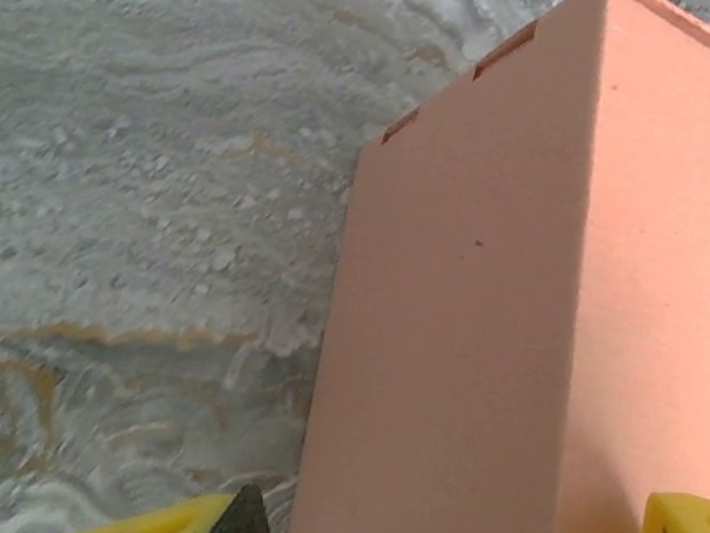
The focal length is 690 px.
From the paper box at pixel (569, 345), how far is the spot at pixel (331, 493)?
a) 3.7 cm
b) 2.4 cm
c) 5.4 cm
d) 8.1 cm
d
From the spot at pixel (46, 445), how far is the spot at pixel (347, 53)?
a) 12.6 cm
b) 7.5 cm
a
From the spot at pixel (133, 483), how far is the spot at pixel (571, 512)?
a) 19.9 cm
b) 11.0 cm
b
